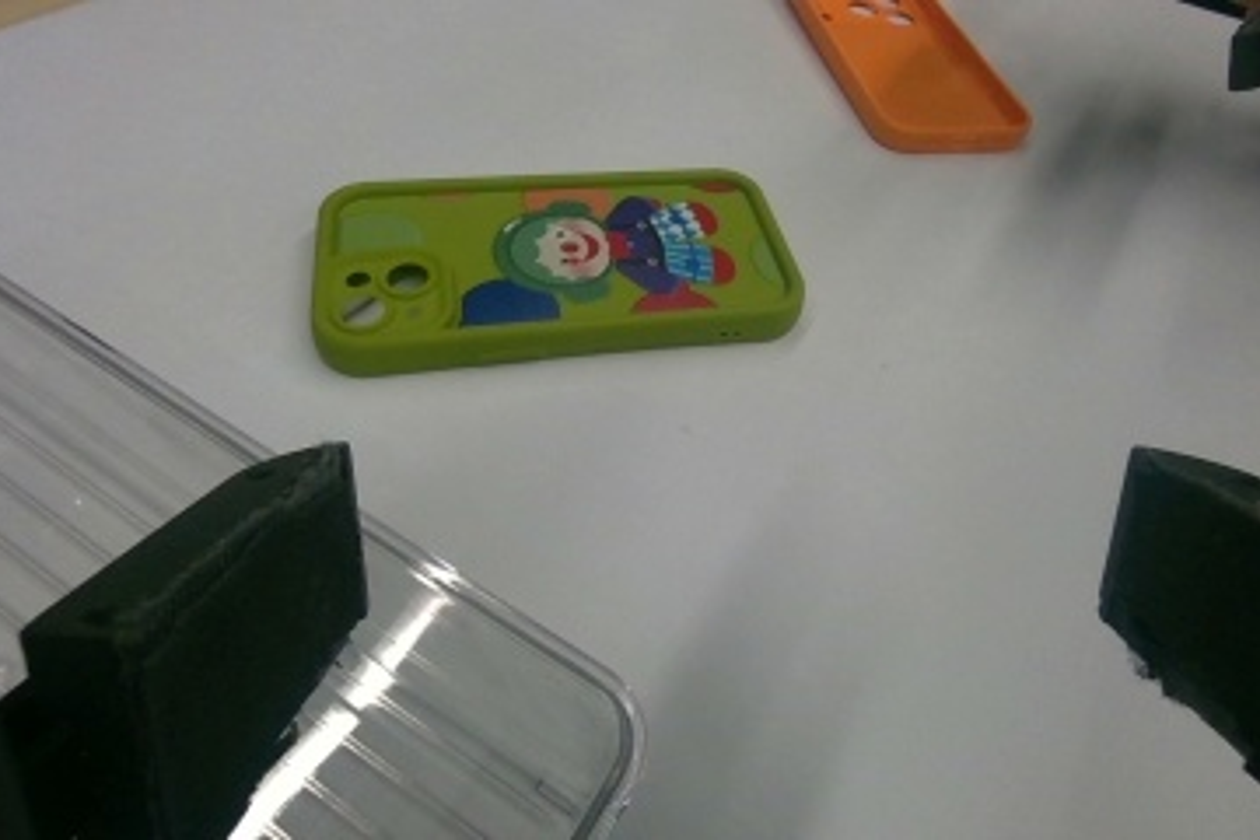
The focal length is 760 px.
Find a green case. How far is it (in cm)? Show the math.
Position in the image: (533, 267)
Opposite edges: (317, 281), (789, 255)
Span in the image = √((789 − 317)² + (281 − 255)²) = 473 px
Physical span ≈ 14.7 cm
Depth = focal length × physical span / span in the image = 760 × 14.7 / 473 = 23.6 cm
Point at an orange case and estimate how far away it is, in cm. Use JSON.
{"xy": [936, 103], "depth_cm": 35.3}
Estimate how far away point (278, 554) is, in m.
0.07
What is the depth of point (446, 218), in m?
0.25
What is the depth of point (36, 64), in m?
0.29
